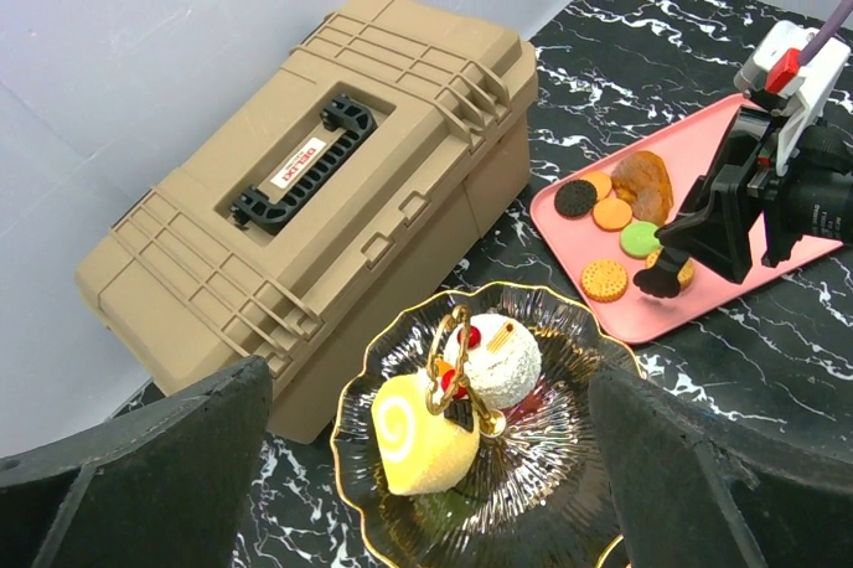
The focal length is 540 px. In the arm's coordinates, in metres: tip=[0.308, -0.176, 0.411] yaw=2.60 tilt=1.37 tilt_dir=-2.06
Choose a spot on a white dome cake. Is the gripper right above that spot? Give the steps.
White dome cake: pixel (502, 368)
Spot straight below the gripper: (499, 472)
Gap right in the image: about 0.007 m
Gap up in the image: about 0.050 m
Image right, in the arm's axes = (cos(yaw), sin(yaw)) = (cos(2.60), sin(2.60)) = (-0.857, 0.516)
Image up, in the arm's axes = (-sin(yaw), cos(yaw)) = (-0.516, -0.857)
Move = gap right * image right + gap up * image up = 0.007 * (-0.857, 0.516) + 0.050 * (-0.516, -0.857) = (-0.032, -0.039) m
New position = tip + move = (0.308, -0.176) + (-0.032, -0.039) = (0.276, -0.215) m
Distance to move = sqrt((-0.032)^2 + (-0.039)^2) = 0.050 m
Lined up (within 0.02 m)? 0.050 >= 0.02, so no
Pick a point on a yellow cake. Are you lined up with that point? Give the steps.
Yellow cake: pixel (425, 445)
Spot straight below the gripper: (499, 472)
Gap right in the image: about -0.030 m
Gap up in the image: about 0.007 m
Image right, in the arm's axes = (cos(yaw), sin(yaw)) = (cos(2.60), sin(2.60)) = (-0.857, 0.516)
Image up, in the arm's axes = (-sin(yaw), cos(yaw)) = (-0.516, -0.857)
Move = gap right * image right + gap up * image up = -0.030 * (-0.857, 0.516) + 0.007 * (-0.516, -0.857) = (0.022, -0.021) m
New position = tip + move = (0.308, -0.176) + (0.022, -0.021) = (0.330, -0.197) m
Distance to move = sqrt(0.022^2 + (-0.021)^2) = 0.030 m
Lined up (within 0.02 m)? 0.030 >= 0.02, so no
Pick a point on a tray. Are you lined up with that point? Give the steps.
Tray: pixel (641, 316)
Spot straight below the gripper: (499, 472)
Gap right in the image: about 0.125 m
Gap up in the image: about 0.191 m
Image right, in the arm's axes = (cos(yaw), sin(yaw)) = (cos(2.60), sin(2.60)) = (-0.857, 0.516)
Image up, in the arm's axes = (-sin(yaw), cos(yaw)) = (-0.516, -0.857)
Move = gap right * image right + gap up * image up = 0.125 * (-0.857, 0.516) + 0.191 * (-0.516, -0.857) = (-0.206, -0.099) m
New position = tip + move = (0.308, -0.176) + (-0.206, -0.099) = (0.102, -0.275) m
Distance to move = sqrt((-0.206)^2 + (-0.099)^2) = 0.229 m
Lined up (within 0.02 m)? 0.229 >= 0.02, so no
